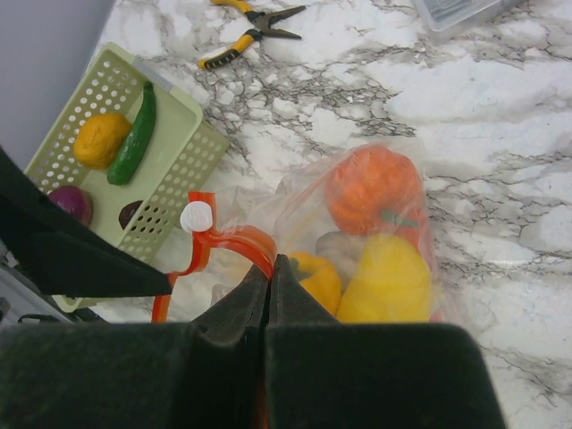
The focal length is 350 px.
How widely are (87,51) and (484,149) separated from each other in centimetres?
66.9

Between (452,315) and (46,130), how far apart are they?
0.700m

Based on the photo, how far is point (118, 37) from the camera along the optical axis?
574 mm

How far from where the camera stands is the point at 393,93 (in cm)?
39.7

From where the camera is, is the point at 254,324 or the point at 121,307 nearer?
the point at 254,324

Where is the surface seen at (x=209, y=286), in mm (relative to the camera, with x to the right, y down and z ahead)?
(-101, 89, 448)

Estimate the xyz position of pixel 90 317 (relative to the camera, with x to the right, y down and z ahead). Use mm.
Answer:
(-297, 152, 522)

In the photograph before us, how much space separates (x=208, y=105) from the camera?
1.598 feet

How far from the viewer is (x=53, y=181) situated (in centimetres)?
51.4

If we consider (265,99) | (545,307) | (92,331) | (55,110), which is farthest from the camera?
(55,110)

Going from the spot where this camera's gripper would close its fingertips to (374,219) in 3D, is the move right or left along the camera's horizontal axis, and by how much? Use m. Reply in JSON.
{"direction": "right", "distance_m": 0.077}

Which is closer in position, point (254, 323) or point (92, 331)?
point (92, 331)

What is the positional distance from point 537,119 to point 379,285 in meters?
0.249

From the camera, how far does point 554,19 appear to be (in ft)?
1.148

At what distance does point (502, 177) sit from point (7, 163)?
1.289 ft

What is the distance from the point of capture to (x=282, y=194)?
0.418m

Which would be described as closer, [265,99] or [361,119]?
[361,119]

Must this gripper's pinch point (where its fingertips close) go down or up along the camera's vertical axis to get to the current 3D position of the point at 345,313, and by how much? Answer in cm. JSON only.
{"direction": "down", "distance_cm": 5.0}

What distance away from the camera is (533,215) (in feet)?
1.091

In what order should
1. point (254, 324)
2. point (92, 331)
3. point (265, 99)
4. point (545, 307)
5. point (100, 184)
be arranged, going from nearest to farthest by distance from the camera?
1. point (92, 331)
2. point (254, 324)
3. point (545, 307)
4. point (265, 99)
5. point (100, 184)

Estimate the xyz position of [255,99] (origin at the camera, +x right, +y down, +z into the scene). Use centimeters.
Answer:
(-4.4, -15.4, 46.1)

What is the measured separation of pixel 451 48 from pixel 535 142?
0.442ft

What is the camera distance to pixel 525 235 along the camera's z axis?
0.333m

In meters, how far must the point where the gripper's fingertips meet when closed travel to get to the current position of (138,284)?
0.098

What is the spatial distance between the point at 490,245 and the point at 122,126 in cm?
48.4

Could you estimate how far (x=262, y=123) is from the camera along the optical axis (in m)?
0.453

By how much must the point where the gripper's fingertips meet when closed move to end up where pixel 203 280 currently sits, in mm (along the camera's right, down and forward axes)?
(-103, 62, 302)
